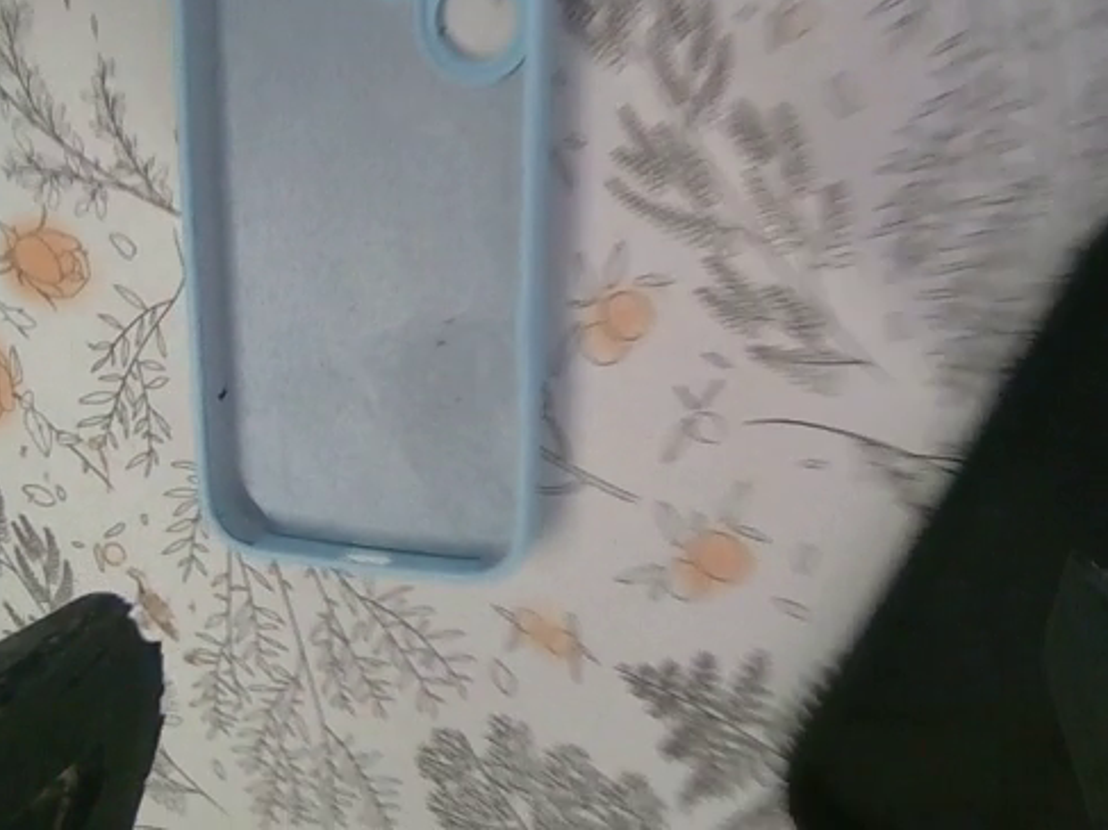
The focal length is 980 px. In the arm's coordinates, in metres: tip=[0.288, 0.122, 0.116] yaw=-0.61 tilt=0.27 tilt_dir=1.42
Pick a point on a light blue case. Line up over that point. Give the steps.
Light blue case: pixel (367, 137)
Spot straight below the gripper: (694, 349)
Error right in the picture: about -0.068 m
Error up in the picture: about 0.045 m
Picture right, in the arm's axes = (cos(yaw), sin(yaw)) = (cos(-0.61), sin(-0.61)) = (0.820, -0.573)
Picture up, in the arm's axes = (-sin(yaw), cos(yaw)) = (0.573, 0.820)
Move = error right * picture right + error up * picture up = -0.068 * (0.820, -0.573) + 0.045 * (0.573, 0.820) = (-0.030, 0.076) m
Goal = tip + move = (0.288, 0.122) + (-0.030, 0.076) = (0.258, 0.198) m
Distance to move = sqrt((-0.030)^2 + 0.076^2) = 0.082 m
Lined up already (within 0.02 m)? 0.082 >= 0.02, so no
